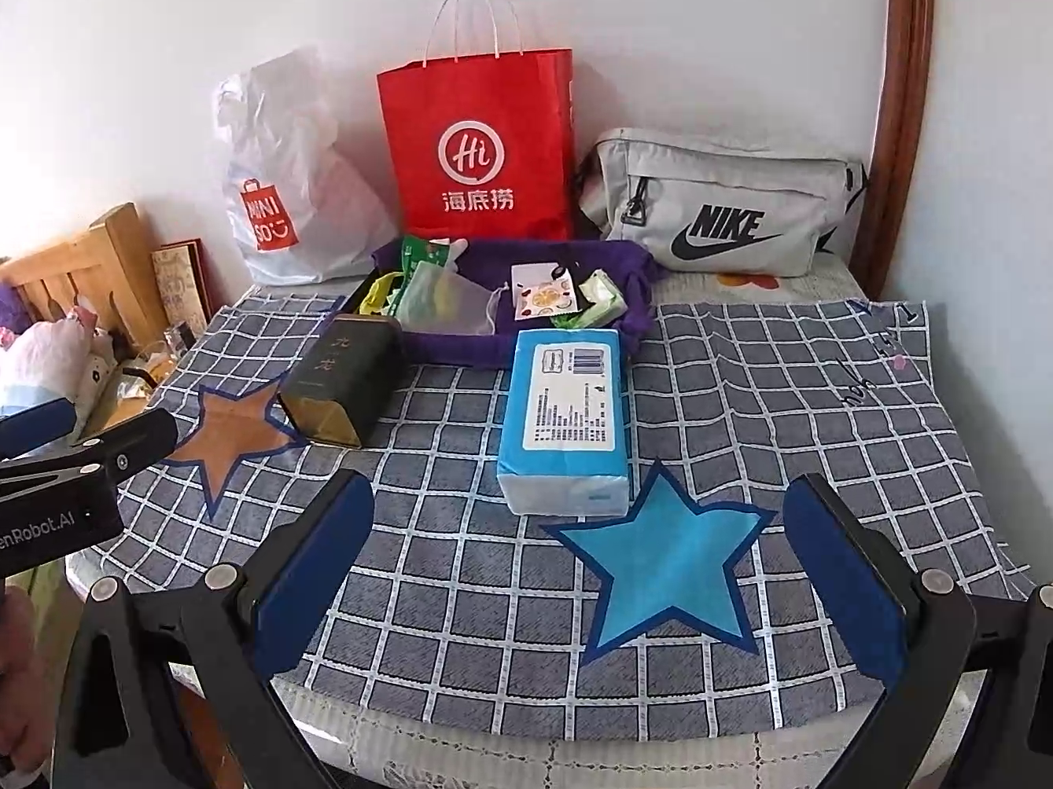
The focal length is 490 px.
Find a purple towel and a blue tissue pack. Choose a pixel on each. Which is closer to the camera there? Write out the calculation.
Purple towel: pixel (488, 263), depth ≈ 62.4 cm
Blue tissue pack: pixel (562, 437), depth ≈ 33.4 cm
Comparison: 33.4 < 62.4
Answer: blue tissue pack
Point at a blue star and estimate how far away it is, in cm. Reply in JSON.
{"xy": [663, 564], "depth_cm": 30.6}
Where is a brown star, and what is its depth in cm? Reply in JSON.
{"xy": [235, 430], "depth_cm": 40.2}
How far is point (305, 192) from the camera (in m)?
0.509
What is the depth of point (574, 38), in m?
0.575
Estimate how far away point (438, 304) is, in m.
0.511
